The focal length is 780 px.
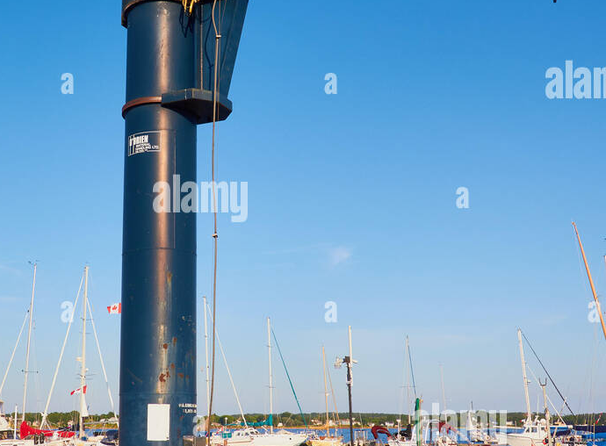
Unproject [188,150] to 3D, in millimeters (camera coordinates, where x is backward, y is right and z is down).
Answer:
(-14754, -2200, -1385)

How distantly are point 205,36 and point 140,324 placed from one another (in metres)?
5.89

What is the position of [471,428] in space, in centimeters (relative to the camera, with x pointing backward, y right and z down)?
(-7720, 1587, 1970)

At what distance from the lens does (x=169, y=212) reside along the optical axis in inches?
560

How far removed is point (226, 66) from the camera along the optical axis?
15.4m

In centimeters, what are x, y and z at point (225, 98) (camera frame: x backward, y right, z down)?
(-1524, -154, -243)

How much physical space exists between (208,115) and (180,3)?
2347 millimetres

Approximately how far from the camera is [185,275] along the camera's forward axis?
564 inches

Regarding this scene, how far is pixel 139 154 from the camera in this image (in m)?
14.5

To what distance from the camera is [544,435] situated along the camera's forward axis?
210ft

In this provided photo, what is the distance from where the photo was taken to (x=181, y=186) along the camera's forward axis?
568 inches

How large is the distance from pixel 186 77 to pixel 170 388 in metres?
5.95

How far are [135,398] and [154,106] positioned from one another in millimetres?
5450

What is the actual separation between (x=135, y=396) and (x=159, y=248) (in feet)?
8.85

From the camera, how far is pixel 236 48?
609 inches

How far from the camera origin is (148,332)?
13.8 metres

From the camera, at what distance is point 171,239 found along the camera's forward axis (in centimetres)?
1418

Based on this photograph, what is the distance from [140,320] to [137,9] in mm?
6247
